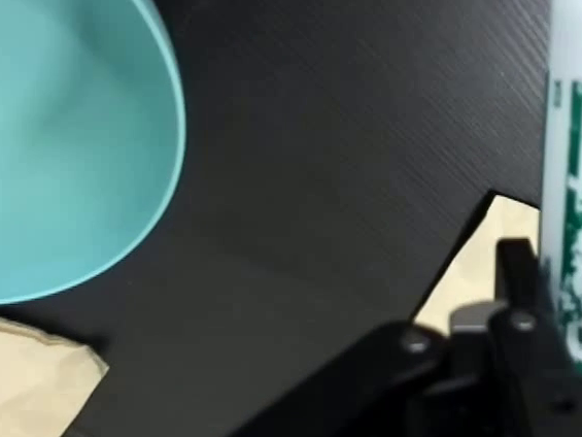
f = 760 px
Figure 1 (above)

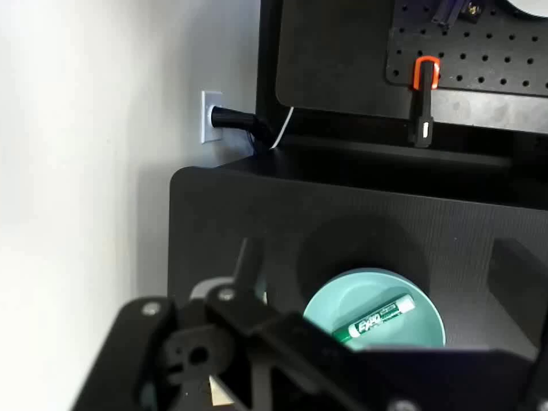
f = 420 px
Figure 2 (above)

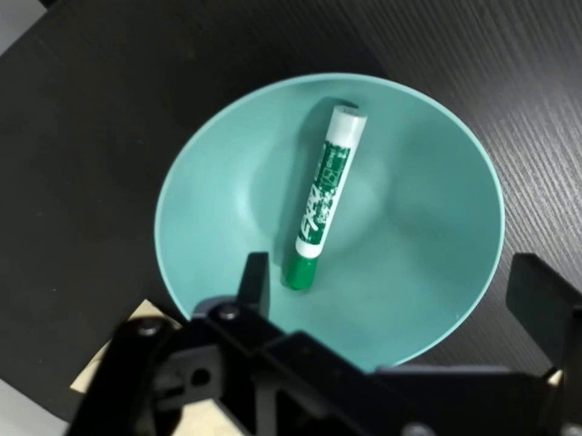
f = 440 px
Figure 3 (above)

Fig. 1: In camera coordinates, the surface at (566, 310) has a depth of 14.6 cm.
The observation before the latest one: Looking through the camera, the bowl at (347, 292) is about 55.1 cm away.
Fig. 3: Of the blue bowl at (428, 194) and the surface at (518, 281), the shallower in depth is the surface at (518, 281).
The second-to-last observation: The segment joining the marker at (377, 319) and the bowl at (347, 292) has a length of 5.6 cm.
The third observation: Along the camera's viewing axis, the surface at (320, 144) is 25.5 cm out.
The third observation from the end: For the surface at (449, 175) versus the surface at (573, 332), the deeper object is the surface at (449, 175).
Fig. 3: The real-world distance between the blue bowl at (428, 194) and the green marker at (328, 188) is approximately 6.0 cm.
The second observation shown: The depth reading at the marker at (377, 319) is 51.2 cm.
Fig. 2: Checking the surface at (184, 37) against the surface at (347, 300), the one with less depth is the surface at (347, 300).
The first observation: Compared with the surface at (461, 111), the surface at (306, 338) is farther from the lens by 8.5 cm.
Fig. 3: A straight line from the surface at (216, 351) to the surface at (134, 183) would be 18.7 cm long.
